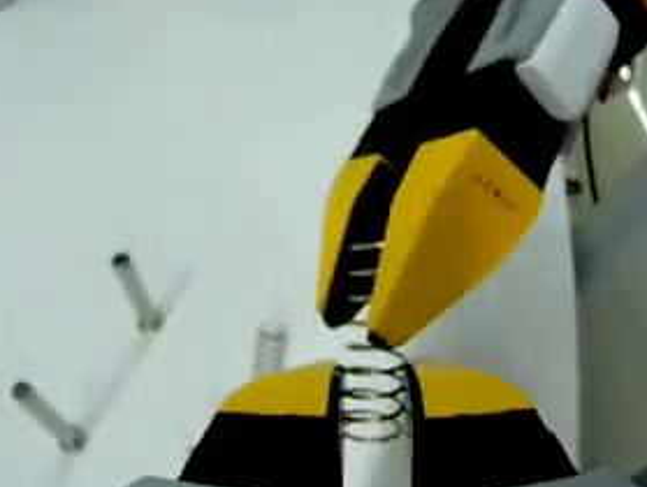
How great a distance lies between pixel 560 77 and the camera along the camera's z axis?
0.325 feet

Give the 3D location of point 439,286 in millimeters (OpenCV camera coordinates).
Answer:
(25, 10, 105)

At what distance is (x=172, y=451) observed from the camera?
230 mm

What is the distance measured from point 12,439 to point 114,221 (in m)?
0.180

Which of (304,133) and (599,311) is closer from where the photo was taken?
(599,311)

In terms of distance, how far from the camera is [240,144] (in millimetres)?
410

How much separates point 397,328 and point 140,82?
1.586 feet

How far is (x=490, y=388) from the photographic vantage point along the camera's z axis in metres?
0.097

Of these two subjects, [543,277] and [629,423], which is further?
[543,277]

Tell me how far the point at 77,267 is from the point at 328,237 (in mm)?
249

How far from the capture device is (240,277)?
31.2 centimetres

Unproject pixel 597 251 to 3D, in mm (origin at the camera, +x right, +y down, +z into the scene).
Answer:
(190, 14, 308)

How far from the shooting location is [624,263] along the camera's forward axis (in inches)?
11.32

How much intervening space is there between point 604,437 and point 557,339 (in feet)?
0.227

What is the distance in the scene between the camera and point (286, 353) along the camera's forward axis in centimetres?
27.3

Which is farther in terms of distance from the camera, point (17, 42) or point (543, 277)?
point (17, 42)

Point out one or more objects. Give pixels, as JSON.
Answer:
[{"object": "small spring", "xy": [367, 395]}]

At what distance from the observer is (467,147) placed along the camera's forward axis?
98mm
